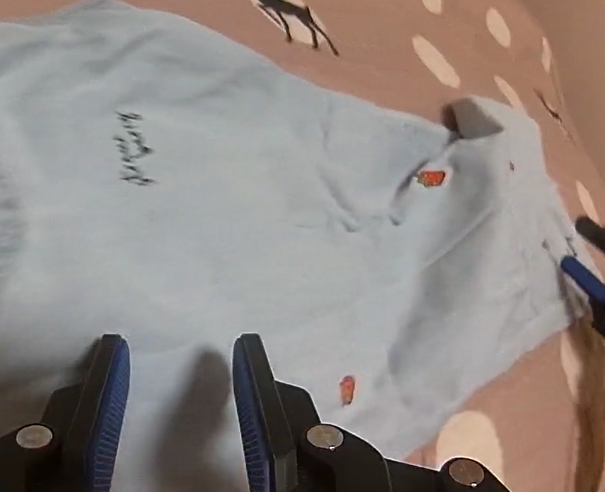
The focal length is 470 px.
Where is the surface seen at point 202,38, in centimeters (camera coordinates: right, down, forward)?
(-4.5, -9.9, 20.9)

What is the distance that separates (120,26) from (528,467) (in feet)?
1.066

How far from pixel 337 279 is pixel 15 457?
0.527 feet

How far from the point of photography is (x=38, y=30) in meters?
0.152

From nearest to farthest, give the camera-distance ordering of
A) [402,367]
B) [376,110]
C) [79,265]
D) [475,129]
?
1. [79,265]
2. [402,367]
3. [376,110]
4. [475,129]

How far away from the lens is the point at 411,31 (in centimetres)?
46.3

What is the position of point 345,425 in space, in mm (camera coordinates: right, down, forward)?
(19, 69, 176)

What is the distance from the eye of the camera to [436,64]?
0.453 meters

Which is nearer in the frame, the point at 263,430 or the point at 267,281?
the point at 263,430

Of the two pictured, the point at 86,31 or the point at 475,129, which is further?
the point at 475,129

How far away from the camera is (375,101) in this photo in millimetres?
331

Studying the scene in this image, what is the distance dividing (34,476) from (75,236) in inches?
3.72

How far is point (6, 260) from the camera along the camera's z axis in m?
0.122

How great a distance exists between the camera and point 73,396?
0.089 metres

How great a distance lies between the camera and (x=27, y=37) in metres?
0.150

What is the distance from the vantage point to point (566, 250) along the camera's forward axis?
0.391 meters

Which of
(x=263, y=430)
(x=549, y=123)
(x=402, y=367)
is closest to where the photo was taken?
(x=263, y=430)

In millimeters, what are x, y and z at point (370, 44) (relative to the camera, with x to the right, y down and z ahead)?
(65, -170, 382)

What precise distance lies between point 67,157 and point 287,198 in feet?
0.322

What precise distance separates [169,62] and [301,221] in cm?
9.2

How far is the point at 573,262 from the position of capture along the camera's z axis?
34.5 centimetres

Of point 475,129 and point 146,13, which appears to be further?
point 475,129

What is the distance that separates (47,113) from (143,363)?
0.329 ft
